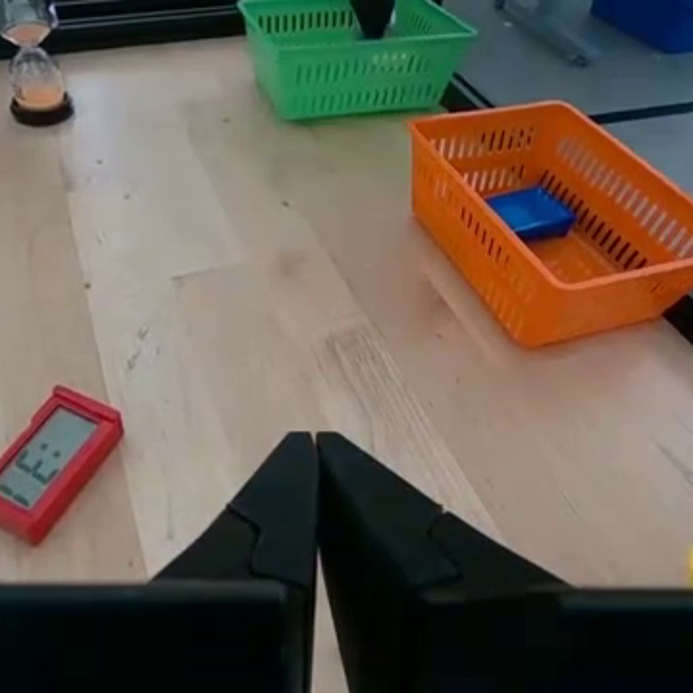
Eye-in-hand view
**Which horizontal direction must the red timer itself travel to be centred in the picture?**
Right

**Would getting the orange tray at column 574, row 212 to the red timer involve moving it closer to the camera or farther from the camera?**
Closer

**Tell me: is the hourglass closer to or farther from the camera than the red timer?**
Farther

